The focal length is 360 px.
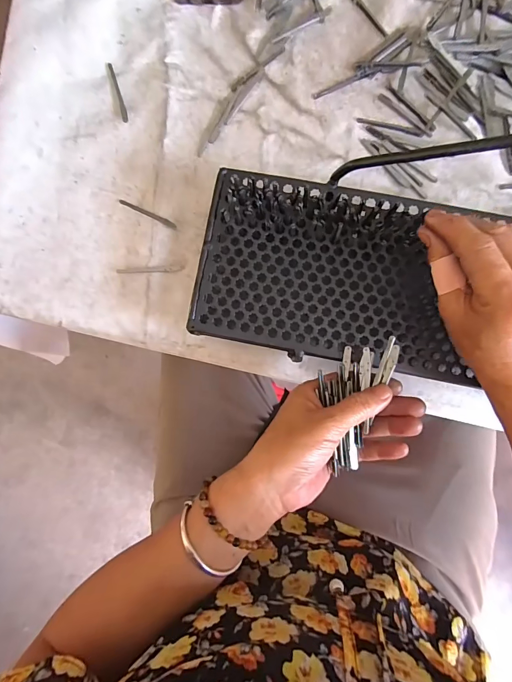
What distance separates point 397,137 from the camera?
36.6 cm

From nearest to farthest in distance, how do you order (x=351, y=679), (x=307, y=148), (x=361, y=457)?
1. (x=351, y=679)
2. (x=361, y=457)
3. (x=307, y=148)

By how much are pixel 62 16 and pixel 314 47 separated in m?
0.275

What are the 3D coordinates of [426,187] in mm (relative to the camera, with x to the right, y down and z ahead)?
(170, -154, 361)

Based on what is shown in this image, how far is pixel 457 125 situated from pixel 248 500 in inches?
15.68

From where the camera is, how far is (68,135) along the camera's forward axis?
1.272 feet

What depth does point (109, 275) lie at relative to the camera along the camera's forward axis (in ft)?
1.236

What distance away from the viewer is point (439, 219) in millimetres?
240

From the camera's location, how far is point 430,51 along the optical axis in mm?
362

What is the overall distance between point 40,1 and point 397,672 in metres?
0.676

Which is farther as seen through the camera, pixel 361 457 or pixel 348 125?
pixel 348 125

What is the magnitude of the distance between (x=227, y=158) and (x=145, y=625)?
40.8 centimetres

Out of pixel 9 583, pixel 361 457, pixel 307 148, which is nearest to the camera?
pixel 361 457

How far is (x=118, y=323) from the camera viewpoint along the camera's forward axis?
1.226ft

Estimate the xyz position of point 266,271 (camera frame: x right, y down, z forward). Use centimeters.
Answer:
(0.9, -5.9, 30.5)

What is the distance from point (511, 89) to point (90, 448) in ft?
3.646

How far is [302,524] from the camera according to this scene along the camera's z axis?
381mm

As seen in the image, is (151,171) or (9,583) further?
(9,583)

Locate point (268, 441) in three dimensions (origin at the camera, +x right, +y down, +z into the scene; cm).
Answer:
(0.9, 7.2, 25.8)

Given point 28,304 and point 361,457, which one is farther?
point 28,304

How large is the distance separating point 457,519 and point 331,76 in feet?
1.613

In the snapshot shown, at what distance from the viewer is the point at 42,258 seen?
15.10 inches

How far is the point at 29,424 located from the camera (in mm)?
999
